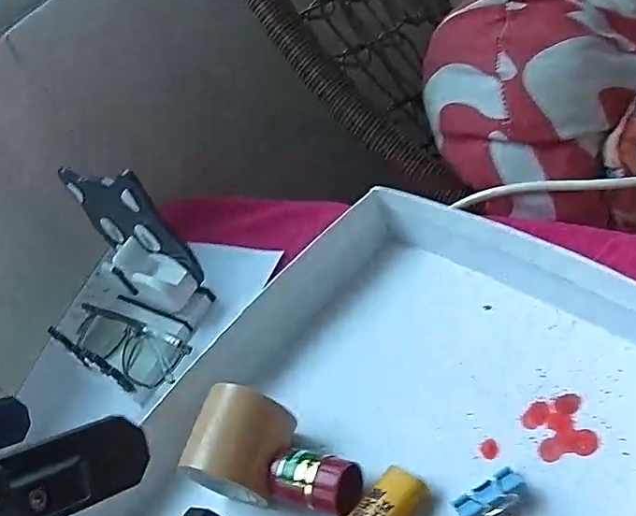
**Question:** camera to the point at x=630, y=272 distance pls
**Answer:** roughly 11.5 inches

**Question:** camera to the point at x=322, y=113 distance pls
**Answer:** roughly 28.3 inches

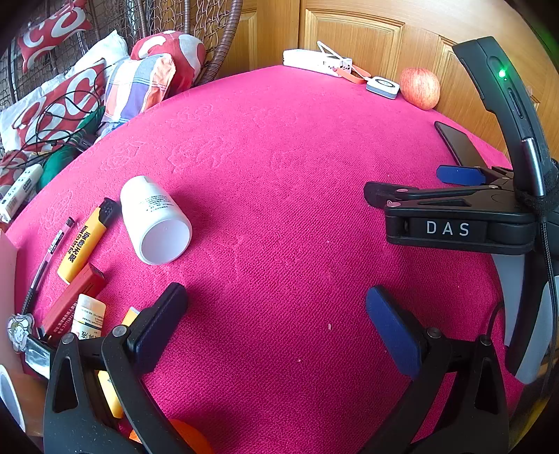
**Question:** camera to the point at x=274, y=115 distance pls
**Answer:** roughly 8.8 inches

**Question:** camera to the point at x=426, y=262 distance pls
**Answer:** roughly 4.5 inches

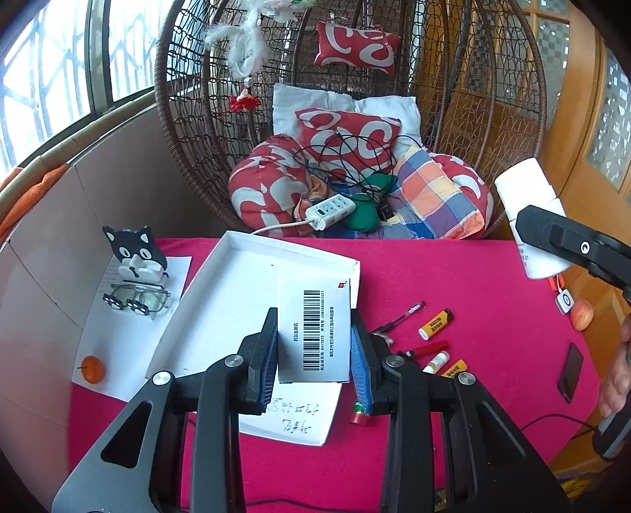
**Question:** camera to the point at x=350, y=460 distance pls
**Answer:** roughly 9.2 inches

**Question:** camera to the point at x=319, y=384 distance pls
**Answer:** roughly 12.0 inches

